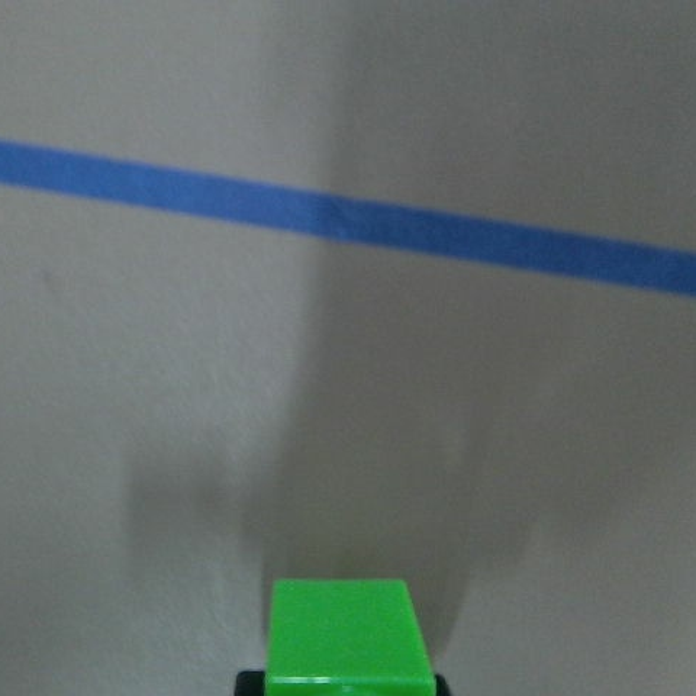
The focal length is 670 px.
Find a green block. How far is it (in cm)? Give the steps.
Position in the image: (347, 637)
Endpoints: (270, 638), (421, 638)
Size in the image = 421 − 270 = 151 px
Physical size ≈ 3.0 cm
Depth = focal length × physical size ÷ size in the image = 670 × 3.0 ÷ 151 = 13.3 cm
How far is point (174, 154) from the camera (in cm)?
17.2
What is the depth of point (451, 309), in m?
0.173
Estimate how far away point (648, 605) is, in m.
0.178
